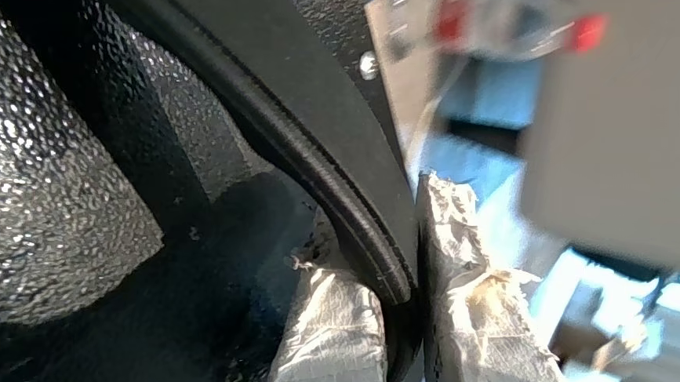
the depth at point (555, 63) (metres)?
0.576 m

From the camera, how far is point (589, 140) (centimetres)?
57.7 cm

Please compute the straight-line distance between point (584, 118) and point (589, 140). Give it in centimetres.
2.6 cm

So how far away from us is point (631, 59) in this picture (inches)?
20.6 in

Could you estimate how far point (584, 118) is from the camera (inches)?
22.5 in

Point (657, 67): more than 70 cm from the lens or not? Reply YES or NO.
NO

